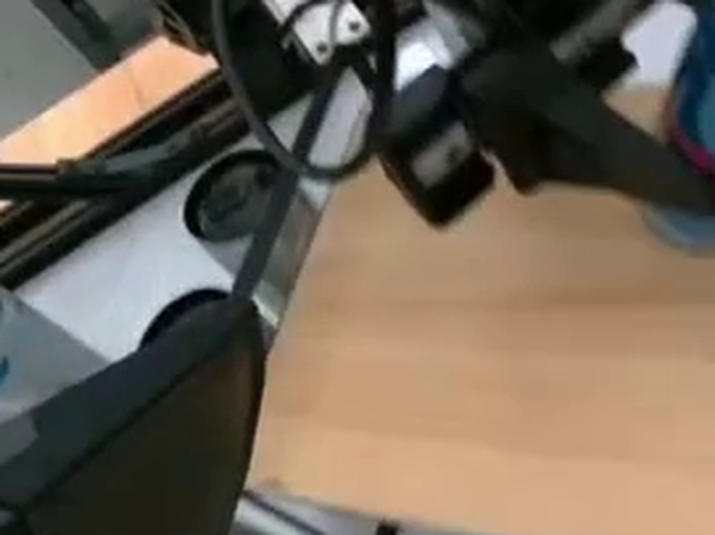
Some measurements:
Question: What's the camera's distance to point <581, 243> (millimetres)? Leave out the unit.
Answer: 331

Question: If I'm looking through this camera, how far away is point <25, 528> (millimetres)? Leave out the unit.
Answer: 63

Question: If you measured straight from point <27, 80> to point <581, 243> with a ruler, what would you get (millimetres)? Leave out the unit.
Answer: 2448

Question: How far off is point <689, 504> from whoever took this picture (millimetres)? Leave out the unit.
Answer: 267

Question: Depth difference? point <27, 80> vs. point <489, 172>. (in millimetres) Leave out the unit.
Answer: 2192

Question: Looking at this photo, is point <684, 249> or point <30, 130> farther from where the picture was taken?
Answer: point <30, 130>

Question: Taking depth into account, what's the distance between point <489, 172> and point <689, 504> (millimetres)? Leave out the unit.
Answer: 130

